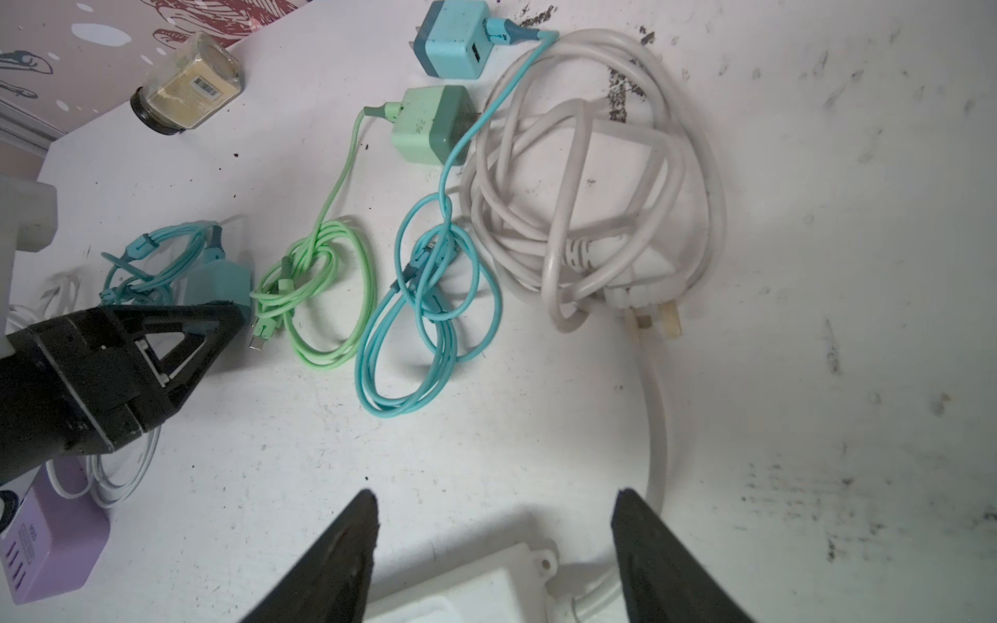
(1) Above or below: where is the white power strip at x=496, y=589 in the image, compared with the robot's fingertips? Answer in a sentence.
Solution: The white power strip at x=496, y=589 appears below the robot's fingertips in the image.
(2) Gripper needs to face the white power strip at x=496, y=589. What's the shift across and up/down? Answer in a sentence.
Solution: For the TCP to aim directly at the white power strip at x=496, y=589, the required in-plane correction is 0.0 inches to the right and 2.6 inches down.
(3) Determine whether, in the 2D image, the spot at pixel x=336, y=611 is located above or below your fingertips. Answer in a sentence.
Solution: The spot at pixel x=336, y=611 appears below the fingertips in the 2D image.
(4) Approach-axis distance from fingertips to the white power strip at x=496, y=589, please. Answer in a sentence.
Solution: Along where the gripper points, the separation between its tips and the white power strip at x=496, y=589 is 0.5 inches.
